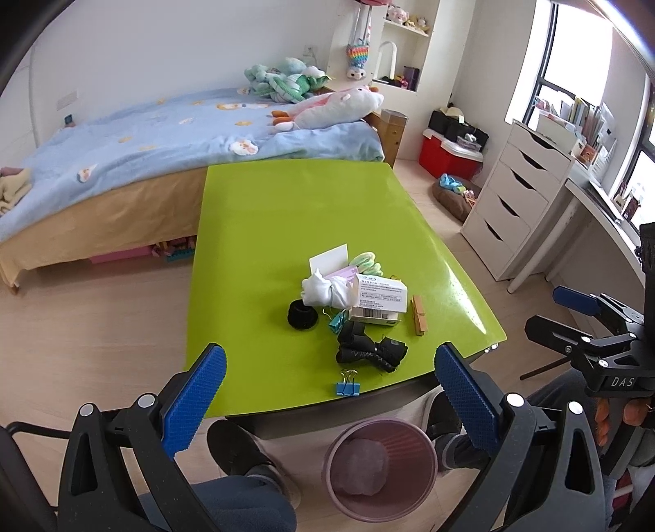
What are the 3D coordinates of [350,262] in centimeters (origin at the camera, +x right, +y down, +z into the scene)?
(2.9, -2.2, 37.1)

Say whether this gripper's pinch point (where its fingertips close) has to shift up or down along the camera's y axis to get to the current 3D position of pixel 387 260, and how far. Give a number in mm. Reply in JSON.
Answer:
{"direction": "up", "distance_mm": 63}

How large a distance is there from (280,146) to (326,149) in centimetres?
13.1

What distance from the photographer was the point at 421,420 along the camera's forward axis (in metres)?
0.583

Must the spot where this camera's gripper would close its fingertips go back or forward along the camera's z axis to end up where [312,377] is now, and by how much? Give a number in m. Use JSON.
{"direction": "forward", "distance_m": 0.136}

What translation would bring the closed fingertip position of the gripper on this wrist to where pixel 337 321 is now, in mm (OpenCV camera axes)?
(8, 19, 175)

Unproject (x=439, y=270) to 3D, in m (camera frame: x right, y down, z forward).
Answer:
(0.192, -0.013, 0.418)

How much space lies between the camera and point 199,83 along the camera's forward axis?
3.605 ft

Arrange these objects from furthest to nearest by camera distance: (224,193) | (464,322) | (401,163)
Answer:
(401,163)
(224,193)
(464,322)

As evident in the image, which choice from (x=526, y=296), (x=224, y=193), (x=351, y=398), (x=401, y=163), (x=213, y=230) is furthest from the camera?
(x=401, y=163)

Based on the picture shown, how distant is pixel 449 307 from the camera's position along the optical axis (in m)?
0.364

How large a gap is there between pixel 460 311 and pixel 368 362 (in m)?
0.185

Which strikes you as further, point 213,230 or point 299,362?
point 213,230

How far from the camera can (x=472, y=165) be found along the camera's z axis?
4.925ft

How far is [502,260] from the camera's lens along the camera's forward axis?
0.968 meters

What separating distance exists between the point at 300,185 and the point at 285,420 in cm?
45.7

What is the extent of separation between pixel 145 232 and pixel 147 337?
327mm

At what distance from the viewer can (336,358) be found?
268mm

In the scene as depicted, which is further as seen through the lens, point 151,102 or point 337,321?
point 151,102

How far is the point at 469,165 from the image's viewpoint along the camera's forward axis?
1500 millimetres

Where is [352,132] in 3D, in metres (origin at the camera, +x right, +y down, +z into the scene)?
(0.065, -0.438, 0.671)

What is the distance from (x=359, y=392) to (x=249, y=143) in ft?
2.171

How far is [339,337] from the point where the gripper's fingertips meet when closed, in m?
0.156

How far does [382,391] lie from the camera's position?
0.290 meters

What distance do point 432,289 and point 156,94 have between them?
191.9 cm

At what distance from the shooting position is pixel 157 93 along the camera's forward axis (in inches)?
40.30

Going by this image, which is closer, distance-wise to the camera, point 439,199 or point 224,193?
point 224,193
